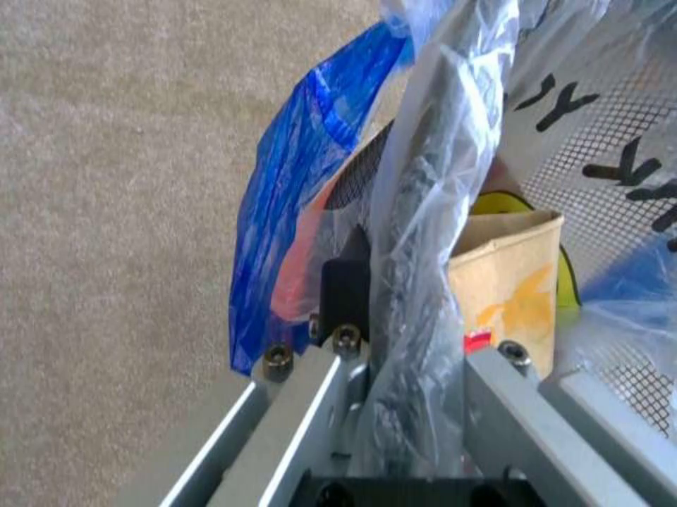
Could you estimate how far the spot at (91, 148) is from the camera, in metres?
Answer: 0.378
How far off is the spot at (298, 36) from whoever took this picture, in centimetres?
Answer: 56.4
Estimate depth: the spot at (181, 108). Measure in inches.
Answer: 17.2
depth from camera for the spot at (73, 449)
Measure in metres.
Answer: 0.310
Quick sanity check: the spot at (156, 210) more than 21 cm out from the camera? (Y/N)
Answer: Y.
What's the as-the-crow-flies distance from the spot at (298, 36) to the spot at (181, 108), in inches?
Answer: 8.9
